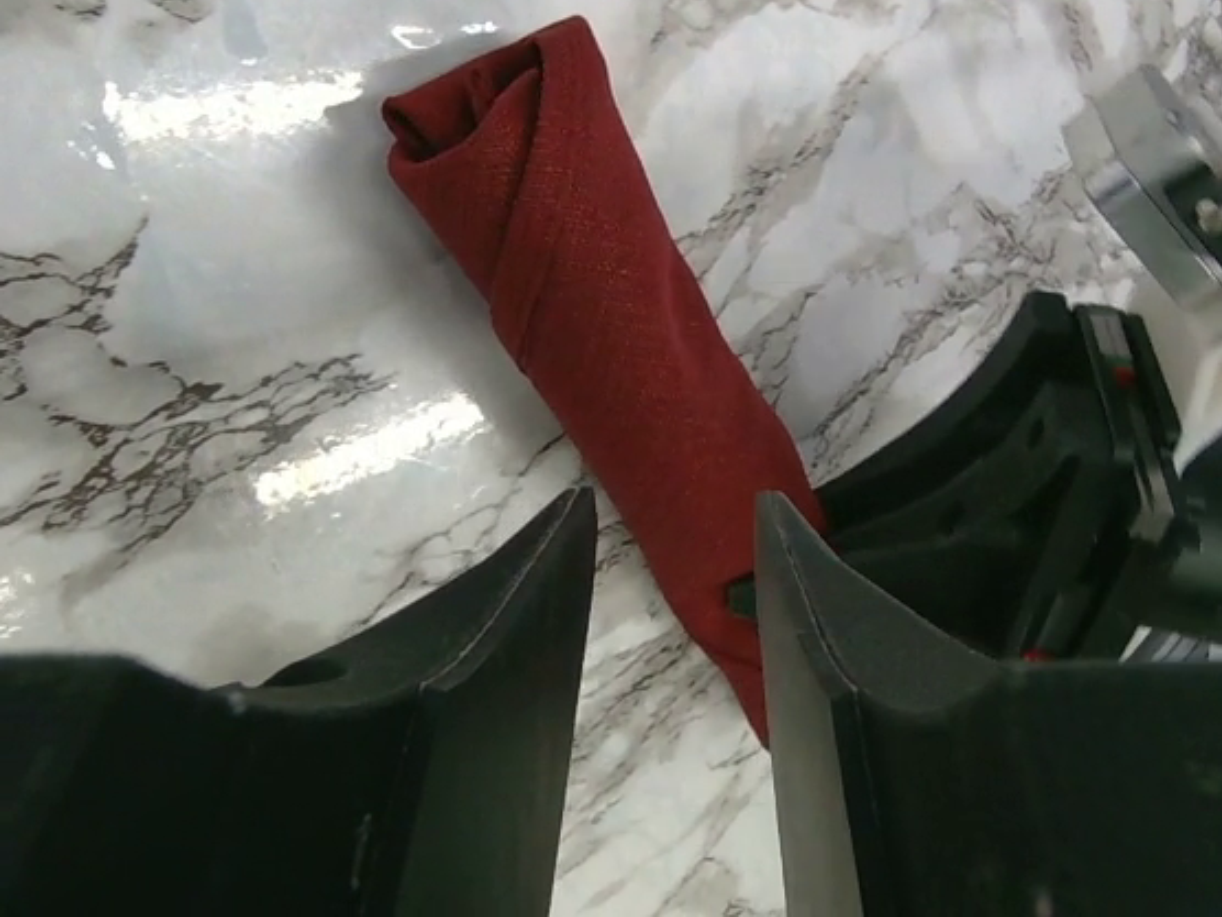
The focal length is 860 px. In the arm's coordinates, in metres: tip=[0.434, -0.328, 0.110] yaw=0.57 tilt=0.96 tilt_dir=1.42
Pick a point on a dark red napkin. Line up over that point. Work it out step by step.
Dark red napkin: at (515, 157)
Going straight down, the gripper lands at: (437, 421)
Error right in the picture ~ 0.007 m
Error up in the picture ~ 0.062 m
Picture right, in the arm's axes = (cos(yaw), sin(yaw)) = (cos(0.57), sin(0.57)) = (0.842, 0.540)
Picture up, in the arm's axes = (-sin(yaw), cos(yaw)) = (-0.540, 0.842)
Move = error right * picture right + error up * picture up = 0.007 * (0.842, 0.540) + 0.062 * (-0.540, 0.842) = (-0.028, 0.056) m
Goal = tip + move = (0.434, -0.328) + (-0.028, 0.056) = (0.406, -0.272) m
Length of the move = sqrt((-0.028)**2 + 0.056**2) = 0.063 m
Lined up before the move (within 0.02 m)? 0.063 >= 0.02, so no
